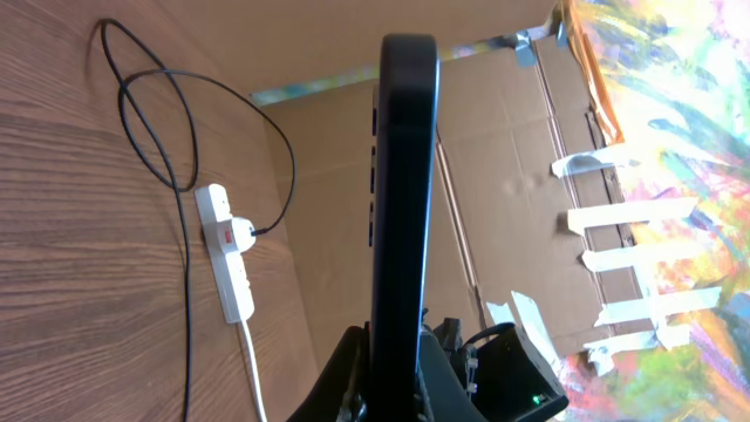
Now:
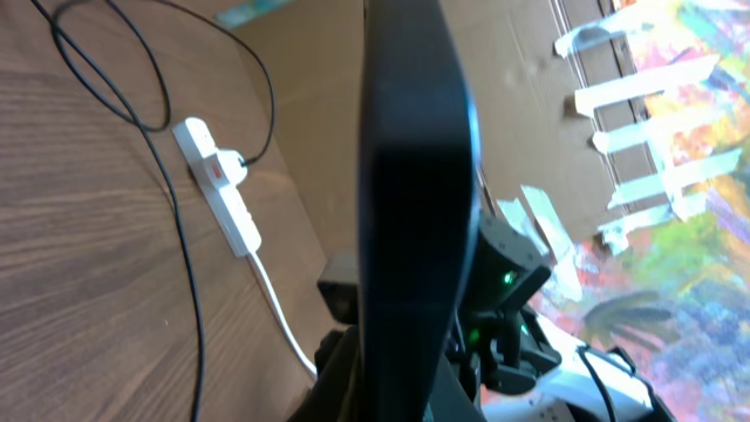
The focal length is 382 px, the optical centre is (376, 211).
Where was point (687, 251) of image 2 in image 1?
[672, 382]
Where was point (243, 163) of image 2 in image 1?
[253, 232]
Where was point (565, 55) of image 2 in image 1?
[560, 176]
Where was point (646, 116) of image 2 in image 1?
[632, 242]
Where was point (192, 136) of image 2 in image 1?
[212, 200]
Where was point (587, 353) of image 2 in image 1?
out of view
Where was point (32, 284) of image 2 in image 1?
[41, 326]
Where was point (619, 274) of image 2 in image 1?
[603, 397]
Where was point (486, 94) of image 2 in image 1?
[487, 200]
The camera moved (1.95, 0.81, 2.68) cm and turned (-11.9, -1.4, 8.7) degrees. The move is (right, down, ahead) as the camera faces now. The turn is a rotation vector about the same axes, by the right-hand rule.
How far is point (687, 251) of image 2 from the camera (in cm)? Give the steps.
Same point in image 1: (672, 382)
Lens distortion: small
Without the rotation = (672, 382) rotated by (11.9, 1.4, -8.7) degrees = (686, 252)
Shift in x = 686 - 687 = -1 px, too small to triangulate
Depth by eye ~ 95.7 cm
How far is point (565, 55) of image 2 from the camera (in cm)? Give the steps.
Same point in image 1: (560, 176)
Lens distortion: small
Without the rotation = (560, 176) rotated by (11.9, 1.4, -8.7) degrees = (567, 62)
Shift in y = 62 - 55 = 7 px, too small to triangulate
Depth by eye ~ 88.9 cm
